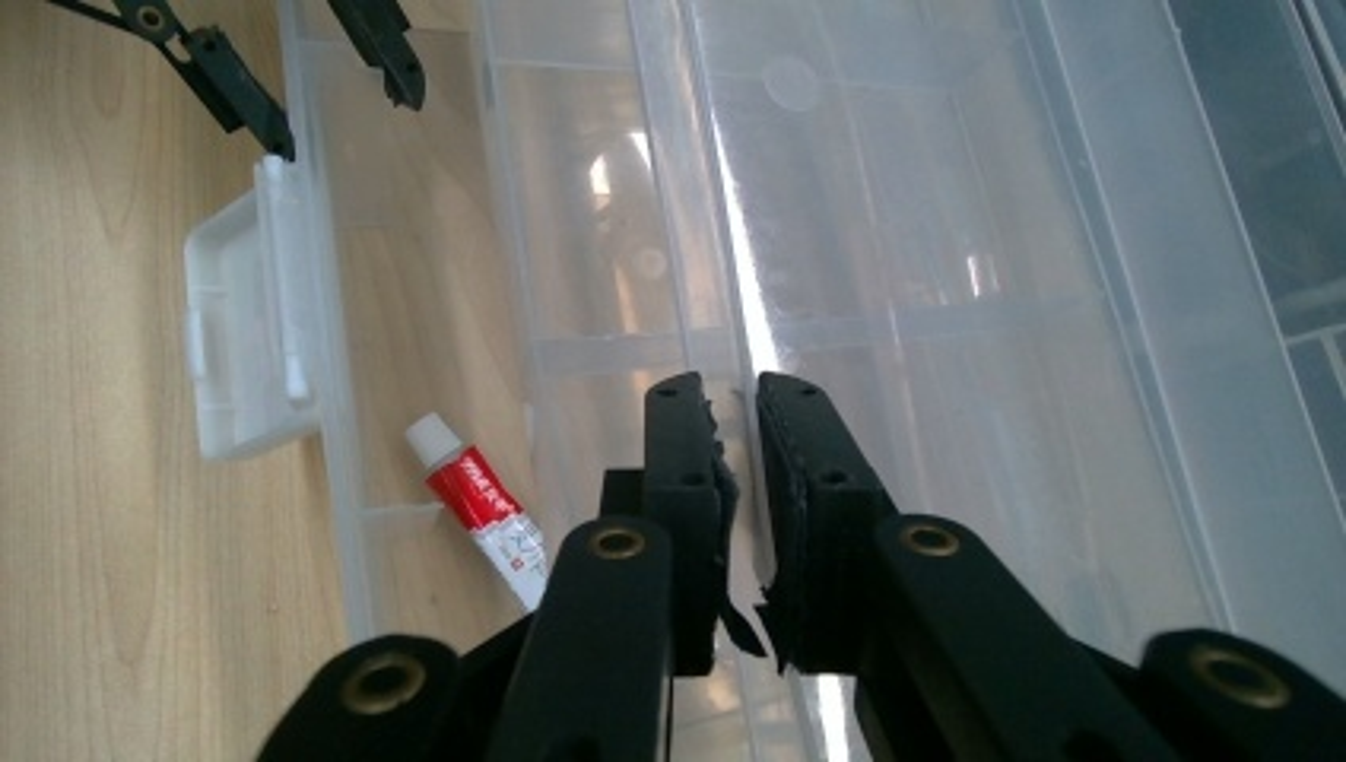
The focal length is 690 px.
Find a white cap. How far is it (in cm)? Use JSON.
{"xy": [433, 436], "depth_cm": 23.9}
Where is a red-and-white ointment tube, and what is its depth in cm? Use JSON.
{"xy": [465, 484], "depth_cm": 23.6}
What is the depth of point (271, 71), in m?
0.274
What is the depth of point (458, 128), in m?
0.294
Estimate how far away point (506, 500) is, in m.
0.241
